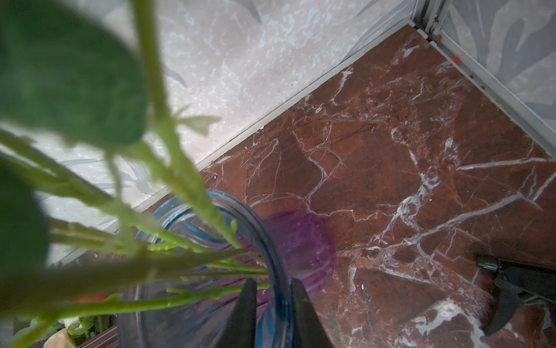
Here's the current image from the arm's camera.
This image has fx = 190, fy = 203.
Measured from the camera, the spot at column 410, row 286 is 23.7 cm away.
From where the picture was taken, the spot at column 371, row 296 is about 24.9 cm away.
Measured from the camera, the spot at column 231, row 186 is 36.0 cm away.
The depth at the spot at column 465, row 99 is 25.5 cm.
